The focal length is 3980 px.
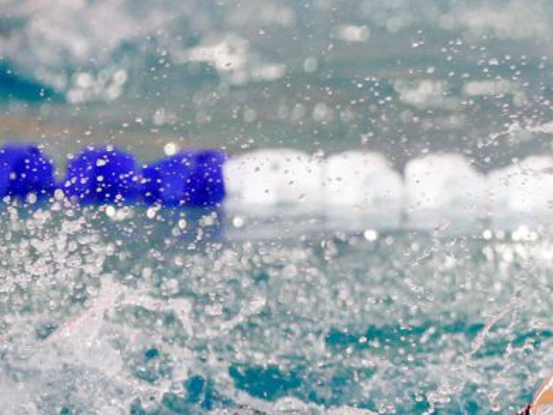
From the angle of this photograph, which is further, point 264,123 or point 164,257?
point 264,123

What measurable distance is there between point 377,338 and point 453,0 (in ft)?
15.0

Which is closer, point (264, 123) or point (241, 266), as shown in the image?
point (241, 266)

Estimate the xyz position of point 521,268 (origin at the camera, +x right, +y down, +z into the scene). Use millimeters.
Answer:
(504, 126, 8190)

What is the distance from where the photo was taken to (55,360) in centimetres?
684

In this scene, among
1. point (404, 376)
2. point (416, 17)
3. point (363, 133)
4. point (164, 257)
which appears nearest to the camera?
point (404, 376)

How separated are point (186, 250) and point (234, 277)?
0.99ft

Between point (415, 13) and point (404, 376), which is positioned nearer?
point (404, 376)

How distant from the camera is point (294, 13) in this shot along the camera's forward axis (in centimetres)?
1176

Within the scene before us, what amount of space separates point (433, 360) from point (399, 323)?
430 millimetres

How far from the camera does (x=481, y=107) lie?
10.2 m

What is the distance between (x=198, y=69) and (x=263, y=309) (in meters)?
3.14

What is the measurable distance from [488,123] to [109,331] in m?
2.92

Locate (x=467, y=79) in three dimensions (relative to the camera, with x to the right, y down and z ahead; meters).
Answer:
(0.51, -0.34, 10.72)

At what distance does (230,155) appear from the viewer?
9394mm

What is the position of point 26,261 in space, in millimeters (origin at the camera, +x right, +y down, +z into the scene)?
(-516, 112, 8242)

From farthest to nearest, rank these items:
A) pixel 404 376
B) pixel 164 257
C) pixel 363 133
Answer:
pixel 363 133, pixel 164 257, pixel 404 376

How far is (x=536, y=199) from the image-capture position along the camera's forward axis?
9110 millimetres

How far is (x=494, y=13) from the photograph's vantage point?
11.6 metres

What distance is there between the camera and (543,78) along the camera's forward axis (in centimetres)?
1039

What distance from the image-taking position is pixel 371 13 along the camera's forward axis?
38.6ft

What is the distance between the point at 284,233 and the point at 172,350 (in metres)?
1.47

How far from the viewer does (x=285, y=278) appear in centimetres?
809
